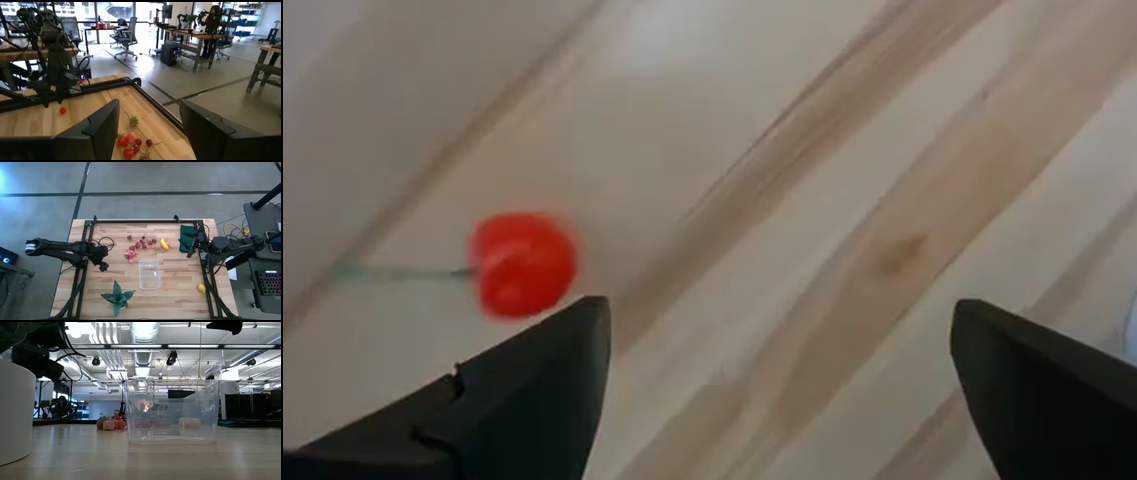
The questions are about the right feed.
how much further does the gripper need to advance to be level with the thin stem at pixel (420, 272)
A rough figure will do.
Along the gripper's pointing direction, the thin stem at pixel (420, 272) lies ahead of the fingertips by 0.04 m.
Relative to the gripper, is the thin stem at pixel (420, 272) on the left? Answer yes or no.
Yes
